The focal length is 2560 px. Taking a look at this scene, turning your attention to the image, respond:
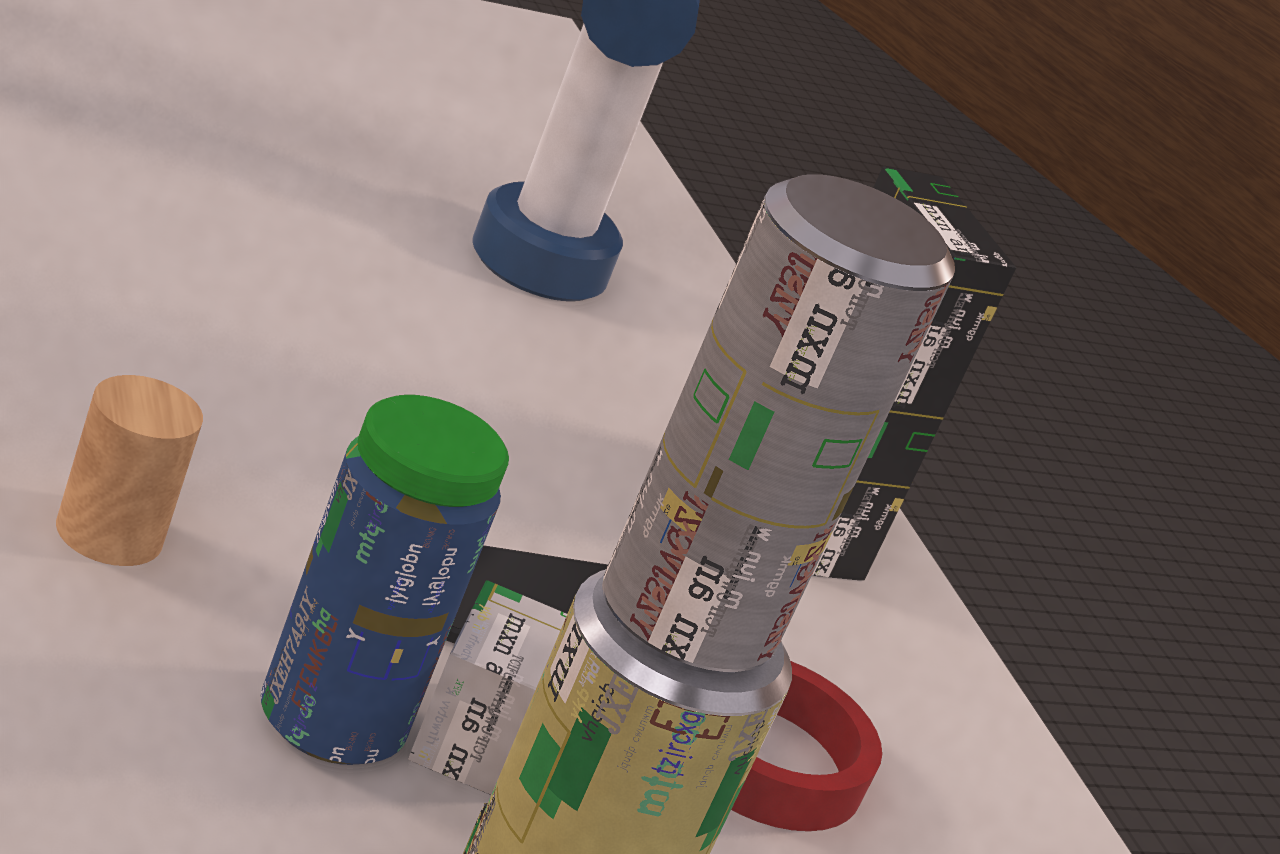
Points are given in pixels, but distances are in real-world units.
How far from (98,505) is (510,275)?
419 mm

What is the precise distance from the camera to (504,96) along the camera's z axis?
67.03 inches

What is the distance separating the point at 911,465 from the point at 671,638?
2.001 feet

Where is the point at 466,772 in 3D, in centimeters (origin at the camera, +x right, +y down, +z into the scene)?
(-7.2, 14.4, 106.6)

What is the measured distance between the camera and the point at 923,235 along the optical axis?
66.7cm

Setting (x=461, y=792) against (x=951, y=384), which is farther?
(x=951, y=384)

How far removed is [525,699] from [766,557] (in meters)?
0.38

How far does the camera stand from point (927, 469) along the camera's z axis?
9.926 ft

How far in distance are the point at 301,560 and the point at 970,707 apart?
34.1 cm

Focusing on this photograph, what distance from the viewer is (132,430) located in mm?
1079

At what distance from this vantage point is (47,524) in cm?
112.0

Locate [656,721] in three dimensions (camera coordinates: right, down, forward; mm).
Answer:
(5, 81, 701)

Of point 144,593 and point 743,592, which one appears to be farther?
point 144,593

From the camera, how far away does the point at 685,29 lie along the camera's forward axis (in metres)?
1.39

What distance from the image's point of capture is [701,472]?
678mm

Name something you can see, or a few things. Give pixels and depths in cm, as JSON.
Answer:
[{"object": "box", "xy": [487, 687], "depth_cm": 104.6}, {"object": "can", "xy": [775, 421], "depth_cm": 66.3}]

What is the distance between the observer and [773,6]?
4244 millimetres

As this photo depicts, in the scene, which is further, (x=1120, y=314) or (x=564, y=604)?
(x=1120, y=314)
